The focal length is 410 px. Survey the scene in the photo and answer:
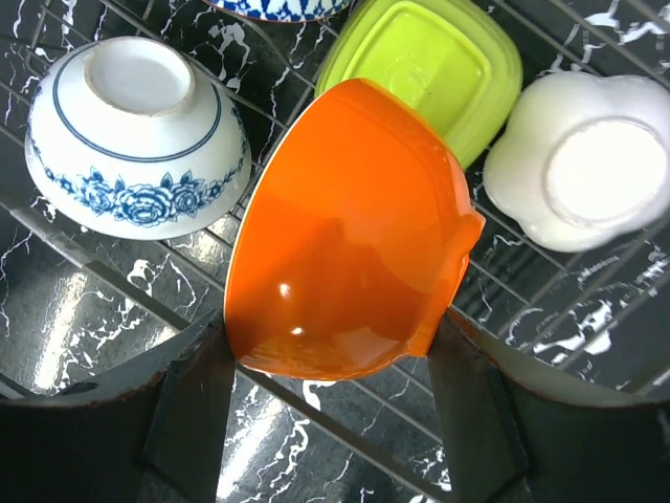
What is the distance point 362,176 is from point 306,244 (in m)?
0.023

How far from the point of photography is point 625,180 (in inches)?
7.45

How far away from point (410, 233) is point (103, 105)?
6.01 inches

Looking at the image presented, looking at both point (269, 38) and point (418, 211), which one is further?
point (269, 38)

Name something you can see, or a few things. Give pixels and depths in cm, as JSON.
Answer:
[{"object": "lime bowl", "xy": [429, 63], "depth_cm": 18.6}, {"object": "white bowl", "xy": [586, 157], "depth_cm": 19.0}, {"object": "flowered bowl", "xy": [137, 137], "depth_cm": 18.6}, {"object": "orange bowl", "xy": [345, 232], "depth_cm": 10.8}]

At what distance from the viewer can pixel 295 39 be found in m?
0.259

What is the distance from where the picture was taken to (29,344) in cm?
38.1

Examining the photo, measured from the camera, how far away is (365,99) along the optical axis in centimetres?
11.4

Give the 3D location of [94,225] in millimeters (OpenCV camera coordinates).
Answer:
(-124, -15, 207)

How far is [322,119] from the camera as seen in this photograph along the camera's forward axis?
10.8 cm

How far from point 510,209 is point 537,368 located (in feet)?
0.524

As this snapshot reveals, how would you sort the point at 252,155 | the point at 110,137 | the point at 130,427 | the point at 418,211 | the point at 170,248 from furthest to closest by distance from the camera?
the point at 170,248 > the point at 252,155 > the point at 110,137 > the point at 418,211 > the point at 130,427

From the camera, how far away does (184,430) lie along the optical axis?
0.088m

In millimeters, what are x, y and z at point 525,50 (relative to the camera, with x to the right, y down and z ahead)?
(109, -120, 238)

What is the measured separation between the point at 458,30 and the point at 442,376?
5.84 inches

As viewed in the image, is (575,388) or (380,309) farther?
(380,309)

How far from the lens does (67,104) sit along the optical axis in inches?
7.22

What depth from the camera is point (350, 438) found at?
0.673ft
